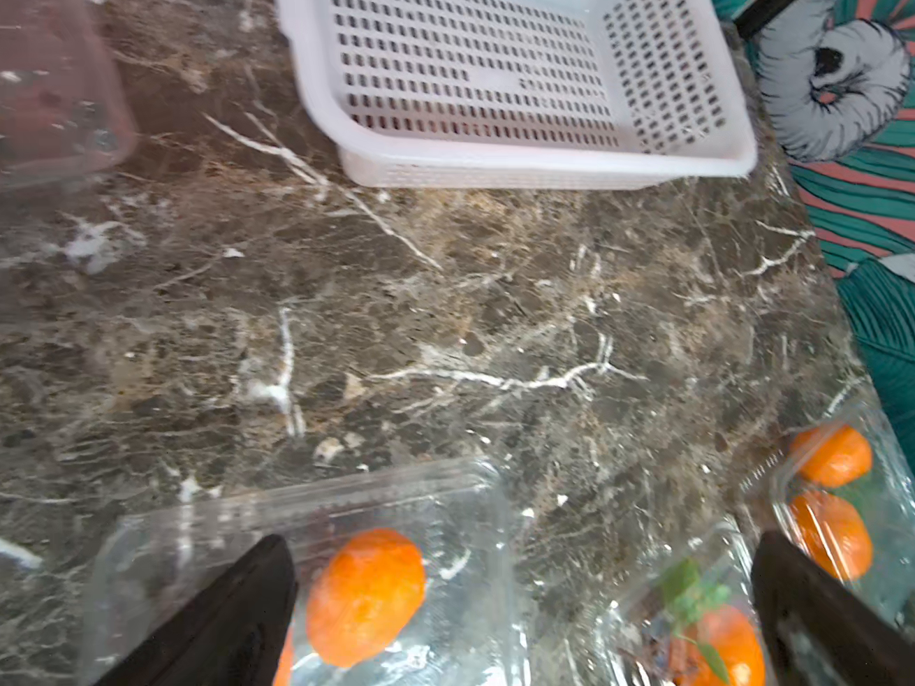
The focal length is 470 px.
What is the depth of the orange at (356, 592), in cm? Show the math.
True size ≈ 4.6 cm
Edges: (325, 568), (402, 628)
Size in pixels = √((402 - 325)² + (628 - 568)²) = 98 px
Distance = focal length · true size / size in pixels = 470 · 4.6 / 98 = 22.1 cm
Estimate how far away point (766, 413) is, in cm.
46.1
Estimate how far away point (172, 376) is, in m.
0.246
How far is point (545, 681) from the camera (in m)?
0.293
